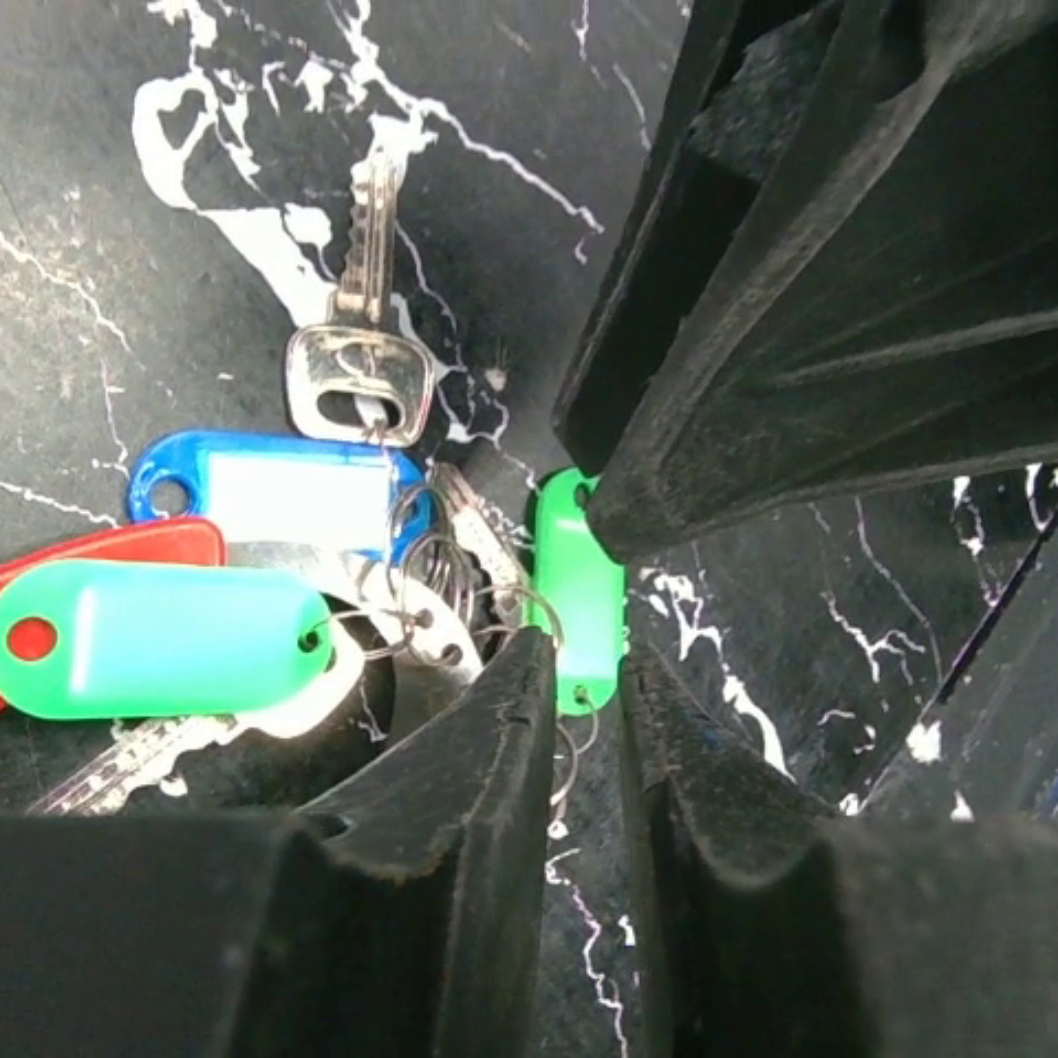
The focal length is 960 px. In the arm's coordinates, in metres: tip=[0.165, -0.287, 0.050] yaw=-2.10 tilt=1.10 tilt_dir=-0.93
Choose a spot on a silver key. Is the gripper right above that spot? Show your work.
Silver key: at (351, 358)
Spot straight below the gripper: (463, 645)
Offset right in the image: about -0.025 m
Offset up in the image: about 0.049 m
Image right, in the arm's axes = (cos(yaw), sin(yaw)) = (cos(-2.10), sin(-2.10)) = (-0.505, -0.863)
Image up, in the arm's axes = (-sin(yaw), cos(yaw)) = (0.863, -0.505)
Move = offset right * image right + offset up * image up = -0.025 * (-0.505, -0.863) + 0.049 * (0.863, -0.505) = (0.055, -0.003) m
Goal = tip + move = (0.165, -0.287) + (0.055, -0.003) = (0.220, -0.290) m
Length of the move = sqrt(0.055^2 + (-0.003)^2) = 0.055 m
Lined up (within 0.02 m)? 0.055 >= 0.02, so no
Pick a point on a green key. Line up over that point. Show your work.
Green key: at (117, 640)
Spot straight below the gripper: (463, 645)
Offset right in the image: about -0.061 m
Offset up in the image: about 0.001 m
Image right, in the arm's axes = (cos(yaw), sin(yaw)) = (cos(-2.10), sin(-2.10)) = (-0.505, -0.863)
Image up, in the arm's axes = (-sin(yaw), cos(yaw)) = (0.863, -0.505)
Move = offset right * image right + offset up * image up = -0.061 * (-0.505, -0.863) + 0.001 * (0.863, -0.505) = (0.032, 0.052) m
Goal = tip + move = (0.165, -0.287) + (0.032, 0.052) = (0.197, -0.235) m
Length of the move = sqrt(0.032^2 + 0.052^2) = 0.061 m
Lined up already (within 0.02 m)? 0.061 >= 0.02, so no
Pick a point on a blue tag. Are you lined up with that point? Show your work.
Blue tag: at (287, 490)
Spot straight below the gripper: (463, 645)
Offset right in the image: about -0.036 m
Offset up in the image: about 0.025 m
Image right, in the arm's axes = (cos(yaw), sin(yaw)) = (cos(-2.10), sin(-2.10)) = (-0.505, -0.863)
Image up, in the arm's axes = (-sin(yaw), cos(yaw)) = (0.863, -0.505)
Move = offset right * image right + offset up * image up = -0.036 * (-0.505, -0.863) + 0.025 * (0.863, -0.505) = (0.040, 0.018) m
Goal = tip + move = (0.165, -0.287) + (0.040, 0.018) = (0.205, -0.269) m
Length of the move = sqrt(0.040^2 + 0.018^2) = 0.044 m
Lined up (within 0.02 m)? 0.044 >= 0.02, so no
